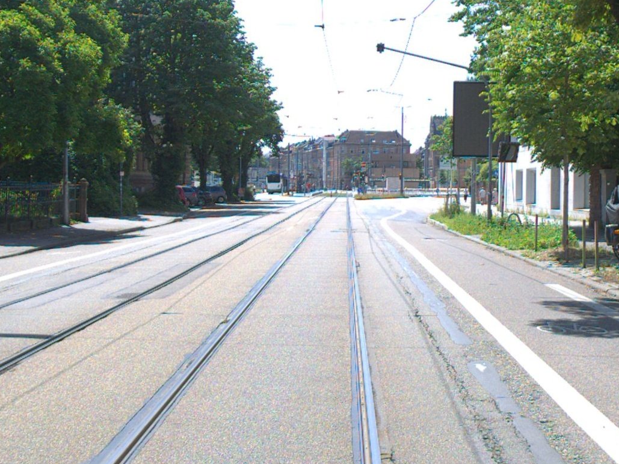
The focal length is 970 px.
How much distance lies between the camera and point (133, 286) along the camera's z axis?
1549 centimetres

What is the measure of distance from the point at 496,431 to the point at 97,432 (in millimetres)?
2533

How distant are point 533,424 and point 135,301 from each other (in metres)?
8.15

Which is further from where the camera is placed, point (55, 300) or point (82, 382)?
point (55, 300)

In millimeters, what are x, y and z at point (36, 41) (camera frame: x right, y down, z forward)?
(-8291, -5564, 29936)

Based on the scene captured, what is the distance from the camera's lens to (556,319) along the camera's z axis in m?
11.9

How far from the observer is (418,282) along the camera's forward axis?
52.3ft

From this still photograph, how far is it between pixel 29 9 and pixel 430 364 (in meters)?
25.5

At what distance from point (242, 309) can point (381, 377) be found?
484 cm

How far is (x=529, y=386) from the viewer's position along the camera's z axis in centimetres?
776

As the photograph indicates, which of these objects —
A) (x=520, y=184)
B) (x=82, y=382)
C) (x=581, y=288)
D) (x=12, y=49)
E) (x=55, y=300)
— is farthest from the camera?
(x=520, y=184)

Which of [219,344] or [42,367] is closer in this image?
[42,367]

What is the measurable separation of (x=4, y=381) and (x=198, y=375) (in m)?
1.52

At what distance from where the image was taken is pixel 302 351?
30.9ft

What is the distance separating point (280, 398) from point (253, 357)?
199 cm

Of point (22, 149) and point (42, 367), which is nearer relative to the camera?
point (42, 367)

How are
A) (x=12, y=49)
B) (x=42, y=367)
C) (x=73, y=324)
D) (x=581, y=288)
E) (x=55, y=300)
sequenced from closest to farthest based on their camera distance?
(x=42, y=367), (x=73, y=324), (x=55, y=300), (x=581, y=288), (x=12, y=49)

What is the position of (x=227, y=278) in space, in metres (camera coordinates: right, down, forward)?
(-1.41, 0.76, 16.93)

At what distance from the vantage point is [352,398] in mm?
7281

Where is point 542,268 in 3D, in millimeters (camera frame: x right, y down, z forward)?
(4827, 721, 19929)

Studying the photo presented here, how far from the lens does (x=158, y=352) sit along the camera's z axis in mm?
9155

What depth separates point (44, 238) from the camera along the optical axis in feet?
101

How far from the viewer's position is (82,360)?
882 centimetres
